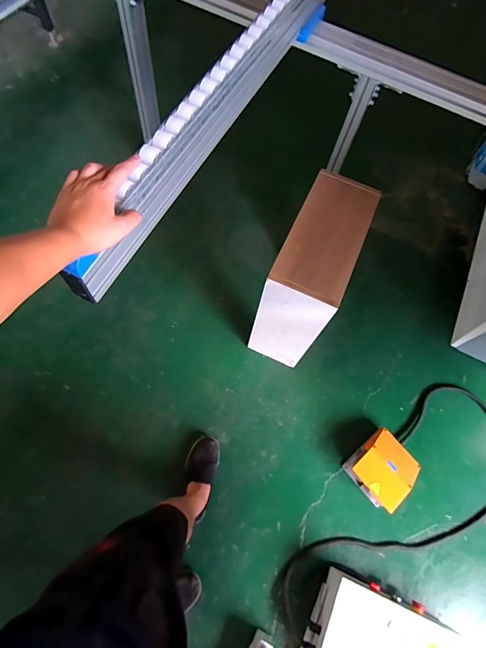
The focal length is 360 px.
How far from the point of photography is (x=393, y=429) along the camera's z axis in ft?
4.159

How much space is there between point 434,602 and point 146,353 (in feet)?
3.894

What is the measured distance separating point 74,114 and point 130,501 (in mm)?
1696

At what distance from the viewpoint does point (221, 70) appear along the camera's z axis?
641 millimetres

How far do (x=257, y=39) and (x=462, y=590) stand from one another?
4.976ft

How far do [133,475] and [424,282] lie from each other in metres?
1.370

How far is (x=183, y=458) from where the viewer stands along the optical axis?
3.918 ft

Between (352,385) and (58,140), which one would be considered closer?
(352,385)

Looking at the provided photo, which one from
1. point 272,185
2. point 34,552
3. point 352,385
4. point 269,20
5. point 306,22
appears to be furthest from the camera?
point 272,185

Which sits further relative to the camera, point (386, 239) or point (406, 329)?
point (386, 239)

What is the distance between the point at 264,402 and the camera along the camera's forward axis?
1300mm

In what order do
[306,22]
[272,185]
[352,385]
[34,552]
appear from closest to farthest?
[306,22]
[34,552]
[352,385]
[272,185]

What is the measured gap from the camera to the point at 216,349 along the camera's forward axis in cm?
135.3

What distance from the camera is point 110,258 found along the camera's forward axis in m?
0.549

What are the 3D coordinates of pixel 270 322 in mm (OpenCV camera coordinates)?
(85, -4, 1113)

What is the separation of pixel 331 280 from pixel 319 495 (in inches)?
28.57

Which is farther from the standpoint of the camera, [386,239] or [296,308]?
[386,239]

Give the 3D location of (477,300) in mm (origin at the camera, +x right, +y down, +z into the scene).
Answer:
(785, -79, 1195)

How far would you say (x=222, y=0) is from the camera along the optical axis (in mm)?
1057

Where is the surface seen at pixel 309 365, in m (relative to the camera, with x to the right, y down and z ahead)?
(0.250, 0.156, 1.352)

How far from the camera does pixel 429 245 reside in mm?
1646

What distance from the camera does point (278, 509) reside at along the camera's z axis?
45.57 inches

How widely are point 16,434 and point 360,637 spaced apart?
47.00 inches
